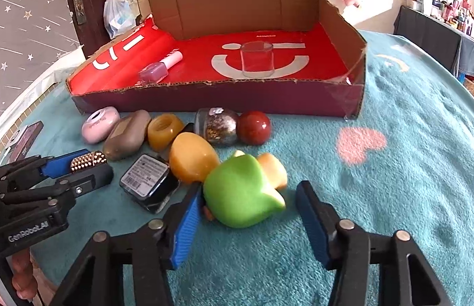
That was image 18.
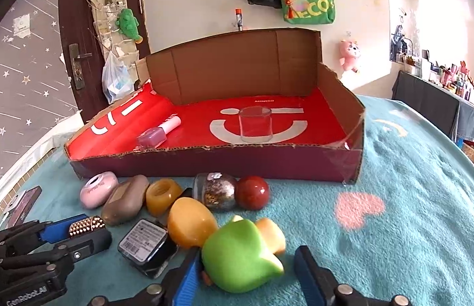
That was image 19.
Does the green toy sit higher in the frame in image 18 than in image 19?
yes
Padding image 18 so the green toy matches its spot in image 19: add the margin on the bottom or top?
top
